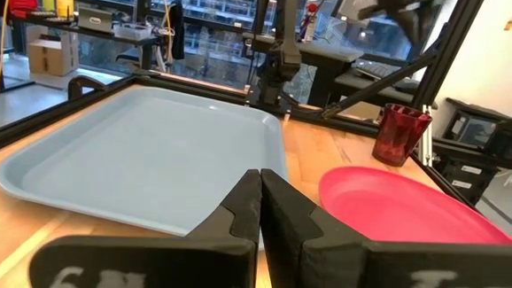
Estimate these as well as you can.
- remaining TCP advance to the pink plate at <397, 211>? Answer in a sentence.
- I'd say 27.8 centimeters.
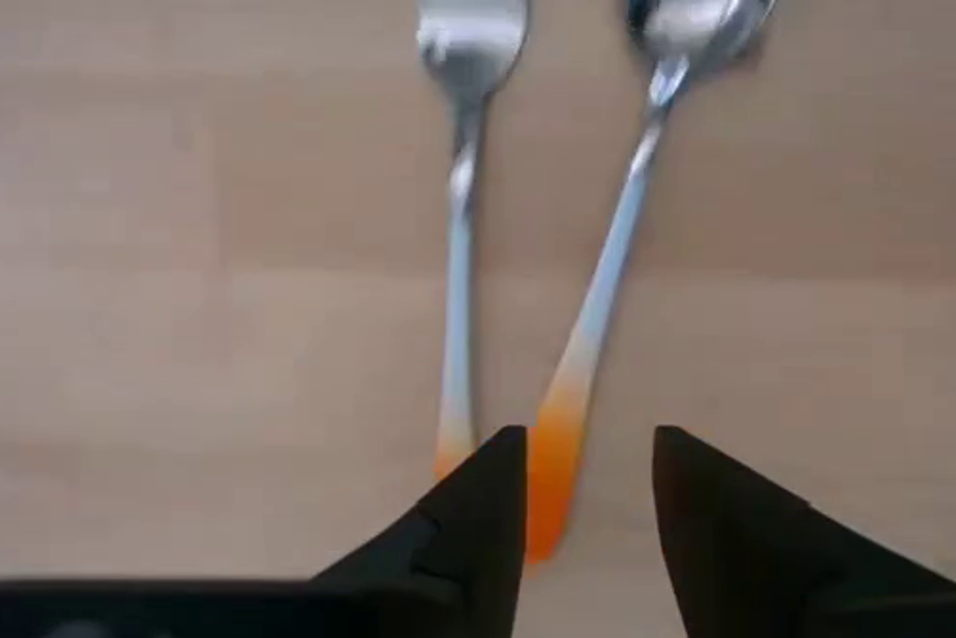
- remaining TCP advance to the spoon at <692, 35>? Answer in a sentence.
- I'd say 4.9 centimeters.
